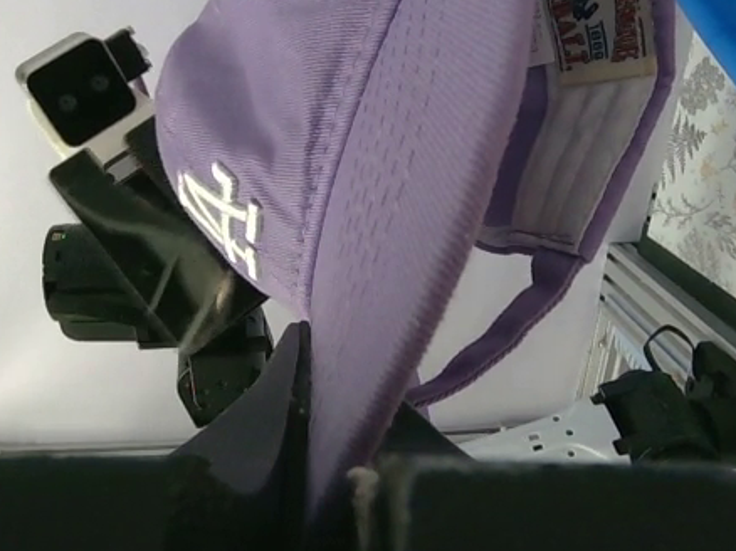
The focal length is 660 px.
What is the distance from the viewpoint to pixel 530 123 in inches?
6.27

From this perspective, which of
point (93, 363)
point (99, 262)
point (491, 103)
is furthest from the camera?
point (93, 363)

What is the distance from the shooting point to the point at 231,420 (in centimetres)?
8.7

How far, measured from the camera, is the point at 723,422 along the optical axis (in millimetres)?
586

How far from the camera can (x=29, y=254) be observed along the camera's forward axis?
769 mm

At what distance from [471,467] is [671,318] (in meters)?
0.78

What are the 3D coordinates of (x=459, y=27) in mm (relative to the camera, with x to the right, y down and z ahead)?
(12, -34, 88)

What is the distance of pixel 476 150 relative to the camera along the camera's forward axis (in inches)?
3.10

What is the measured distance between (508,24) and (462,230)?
0.084ft

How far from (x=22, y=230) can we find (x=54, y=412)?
0.877 feet

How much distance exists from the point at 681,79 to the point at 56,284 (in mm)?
657

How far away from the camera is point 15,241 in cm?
76.1

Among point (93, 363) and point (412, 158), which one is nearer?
point (412, 158)

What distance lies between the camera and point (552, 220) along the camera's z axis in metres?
0.16

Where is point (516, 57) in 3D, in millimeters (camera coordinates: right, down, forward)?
(18, -26, 78)

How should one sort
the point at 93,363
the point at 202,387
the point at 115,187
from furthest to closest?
the point at 93,363 > the point at 202,387 > the point at 115,187

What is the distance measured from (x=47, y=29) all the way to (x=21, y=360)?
16.75 inches

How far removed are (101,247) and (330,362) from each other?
7.91 inches

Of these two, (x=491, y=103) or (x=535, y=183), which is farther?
(x=535, y=183)

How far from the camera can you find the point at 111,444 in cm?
91.1

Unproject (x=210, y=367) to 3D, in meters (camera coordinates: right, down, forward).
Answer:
(-0.095, 0.055, 0.396)

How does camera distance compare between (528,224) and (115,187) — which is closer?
(528,224)

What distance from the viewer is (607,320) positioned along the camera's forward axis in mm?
888
